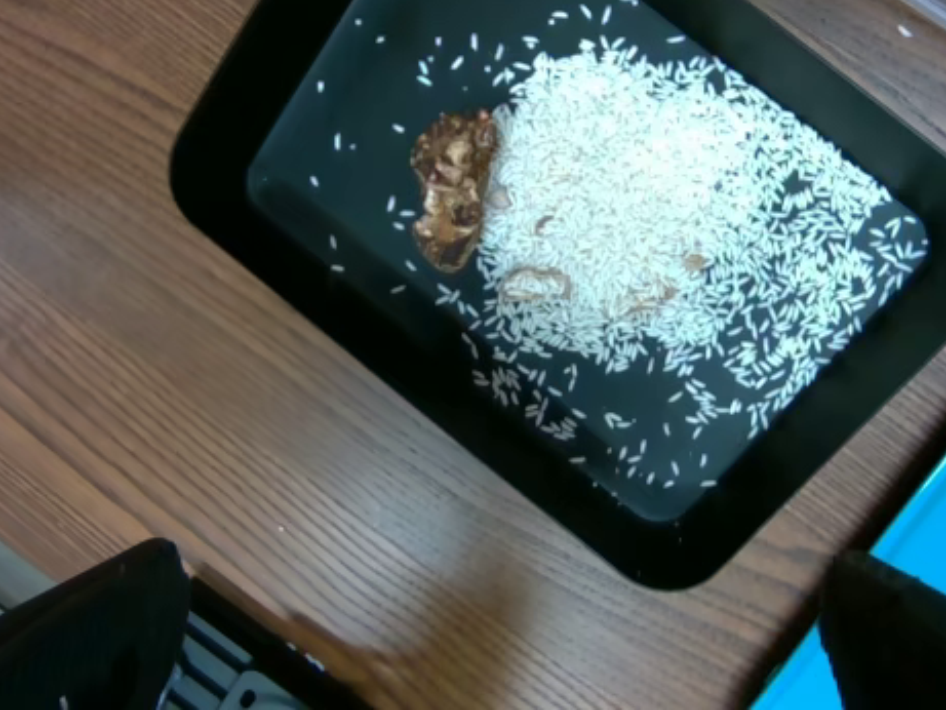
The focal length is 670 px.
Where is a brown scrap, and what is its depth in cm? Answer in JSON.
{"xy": [450, 183], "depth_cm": 25.8}
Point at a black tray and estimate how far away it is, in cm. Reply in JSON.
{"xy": [239, 156], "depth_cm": 28.8}
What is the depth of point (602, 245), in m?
0.273
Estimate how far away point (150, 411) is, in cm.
33.3
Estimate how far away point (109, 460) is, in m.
0.343
